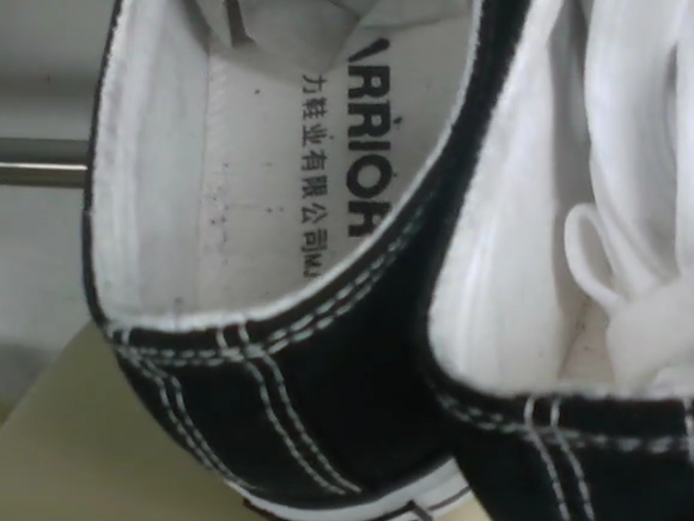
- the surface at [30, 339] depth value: 31.6 cm
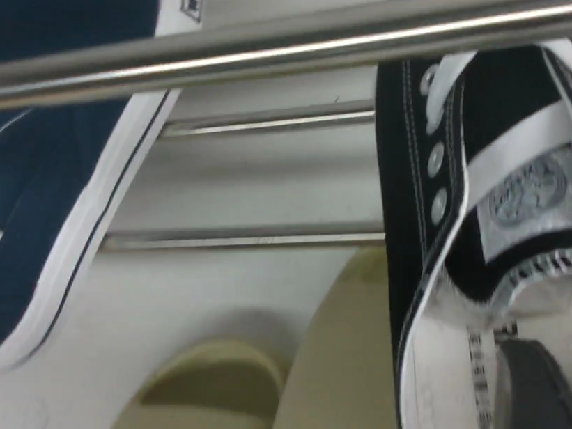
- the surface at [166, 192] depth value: 39.2 cm
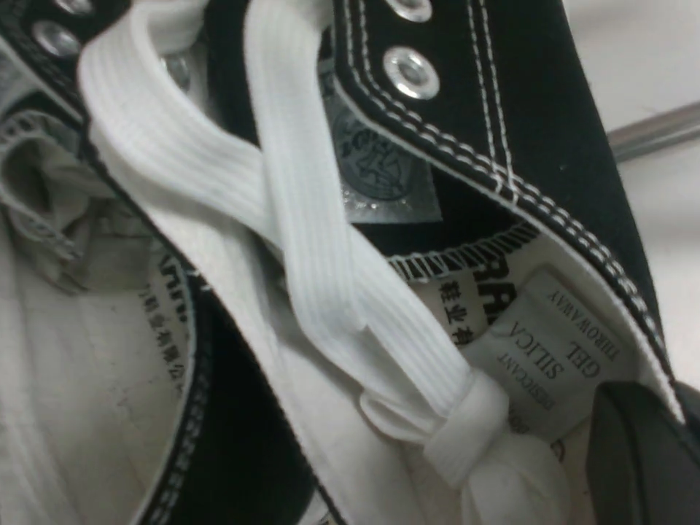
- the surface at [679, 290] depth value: 22.7 cm
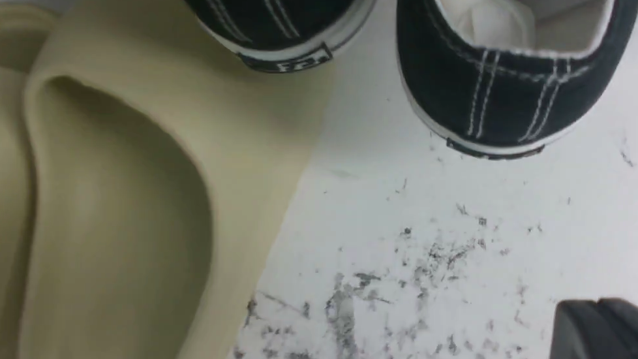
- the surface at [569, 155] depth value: 25.9 cm
